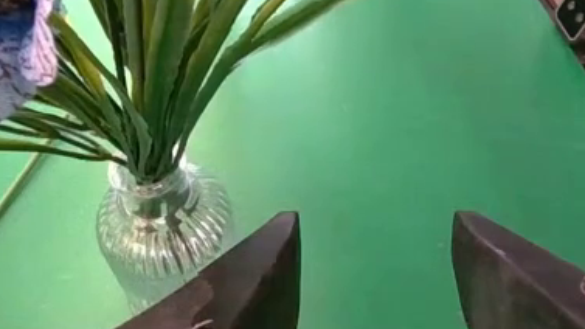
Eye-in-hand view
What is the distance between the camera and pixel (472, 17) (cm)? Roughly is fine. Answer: It's 48 centimetres away.
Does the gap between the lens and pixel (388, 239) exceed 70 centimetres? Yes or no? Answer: no
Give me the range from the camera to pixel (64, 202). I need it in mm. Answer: I'd say 333 millimetres.
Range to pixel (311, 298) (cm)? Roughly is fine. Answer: It's about 30 centimetres away.
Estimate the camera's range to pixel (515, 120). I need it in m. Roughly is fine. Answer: About 0.40 metres from the camera.
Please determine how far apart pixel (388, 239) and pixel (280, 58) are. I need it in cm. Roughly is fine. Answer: My estimate is 19 centimetres.
